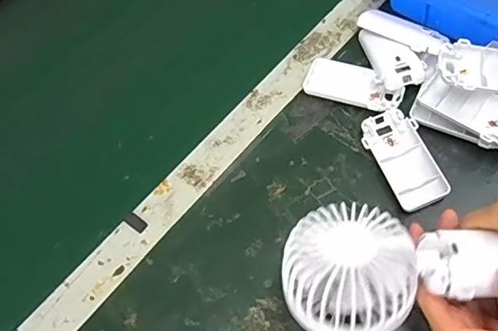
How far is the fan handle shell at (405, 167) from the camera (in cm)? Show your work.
Endpoints: (378, 114), (429, 205)
Physical span ≈ 9.3 cm
Apparent span = √((429 − 378)² + (205 − 114)²) = 104 px
Focal length ≈ 470 px
Distance = focal length × physical span / apparent span = 470 × 9.3 / 104 = 42.0 cm
